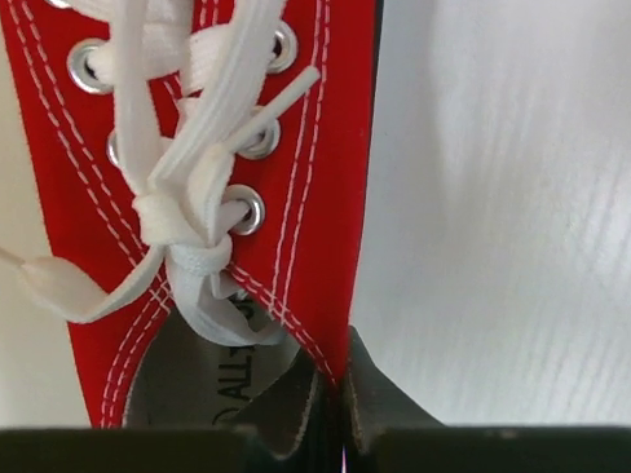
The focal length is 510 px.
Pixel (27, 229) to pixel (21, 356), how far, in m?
Estimated: 0.063 meters.

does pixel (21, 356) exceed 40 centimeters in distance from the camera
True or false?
false

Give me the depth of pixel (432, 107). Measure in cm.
Looks like 14.5 centimeters.

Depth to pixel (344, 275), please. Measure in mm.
I'd estimate 120 millimeters.

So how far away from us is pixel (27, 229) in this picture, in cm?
20.7 centimeters from the camera.

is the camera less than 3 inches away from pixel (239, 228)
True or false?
false

